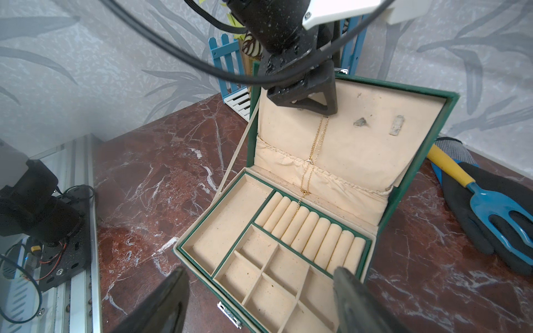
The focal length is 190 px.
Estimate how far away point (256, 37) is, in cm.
17.6
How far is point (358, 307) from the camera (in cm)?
7.1
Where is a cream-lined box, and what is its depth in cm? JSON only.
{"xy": [263, 247], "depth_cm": 26.7}
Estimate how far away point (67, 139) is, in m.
0.544
